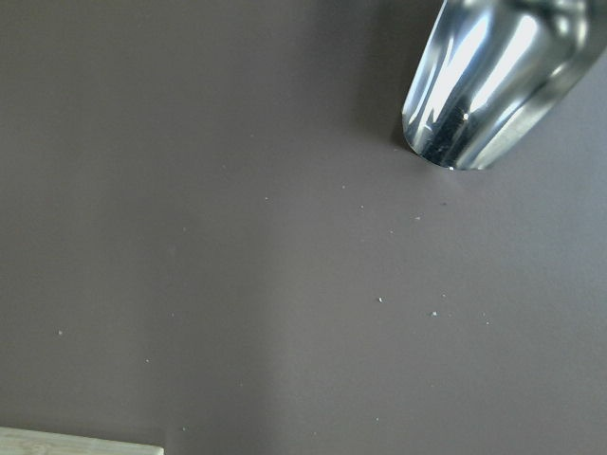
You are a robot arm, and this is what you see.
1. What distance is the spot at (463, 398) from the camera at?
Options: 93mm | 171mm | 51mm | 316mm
316mm
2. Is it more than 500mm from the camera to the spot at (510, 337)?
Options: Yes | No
No
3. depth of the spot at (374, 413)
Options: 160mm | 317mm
317mm
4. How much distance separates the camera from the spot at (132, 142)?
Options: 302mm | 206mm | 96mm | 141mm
302mm
